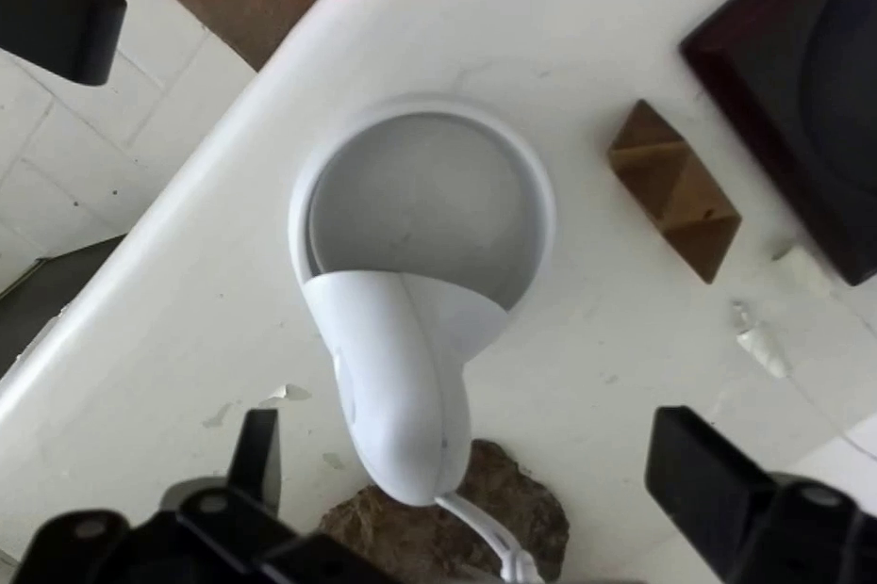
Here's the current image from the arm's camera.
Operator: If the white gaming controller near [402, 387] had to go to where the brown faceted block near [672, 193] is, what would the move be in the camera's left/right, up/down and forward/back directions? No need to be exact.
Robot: 10 centimetres right, 6 centimetres up, 6 centimetres forward
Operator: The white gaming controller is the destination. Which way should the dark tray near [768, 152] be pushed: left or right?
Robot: left
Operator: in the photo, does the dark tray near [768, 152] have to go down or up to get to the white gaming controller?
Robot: down
